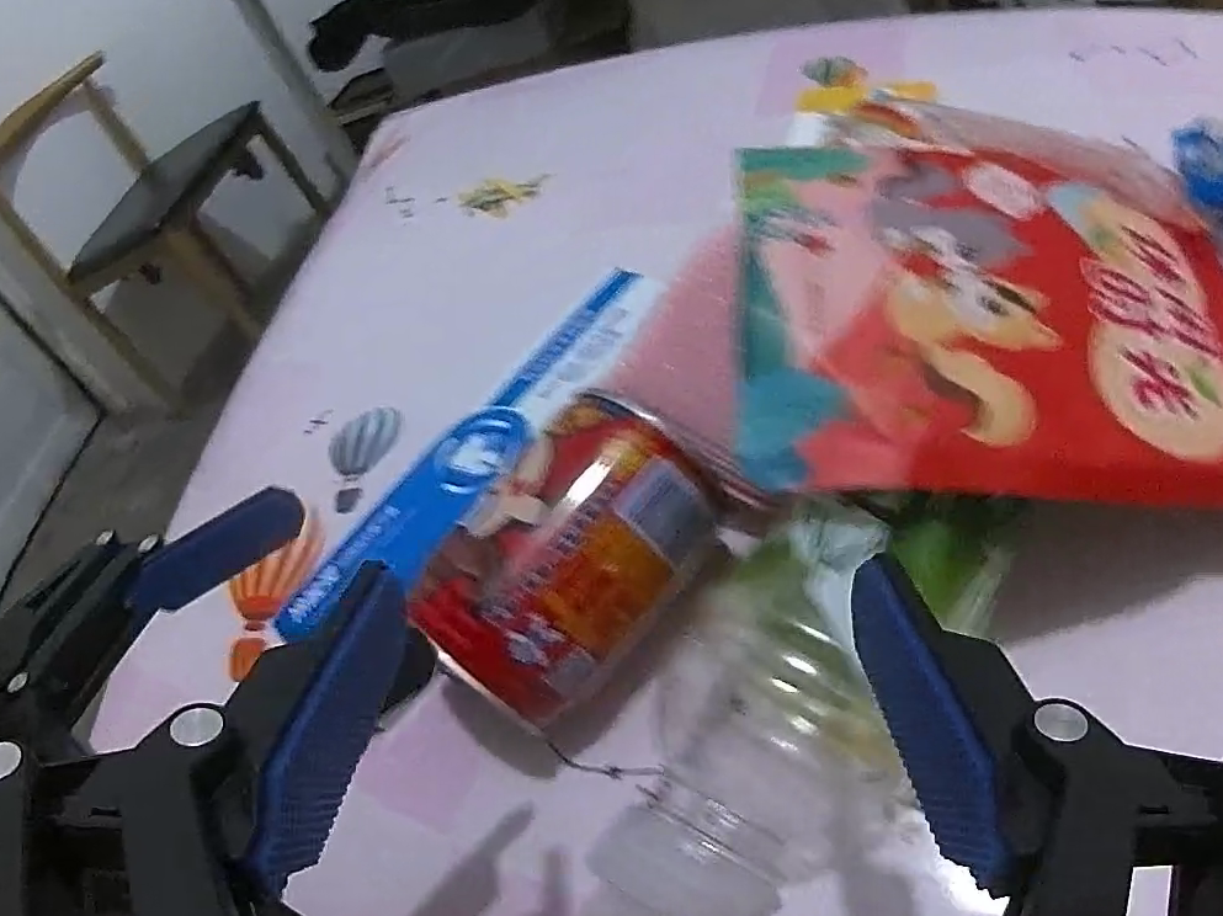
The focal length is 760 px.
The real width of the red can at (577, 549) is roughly 2 inches.
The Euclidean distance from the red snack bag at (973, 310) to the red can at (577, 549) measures 5 inches.
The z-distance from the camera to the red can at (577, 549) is 8 inches.
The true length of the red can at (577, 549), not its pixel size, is 3 inches.
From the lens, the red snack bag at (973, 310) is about 7 inches away.
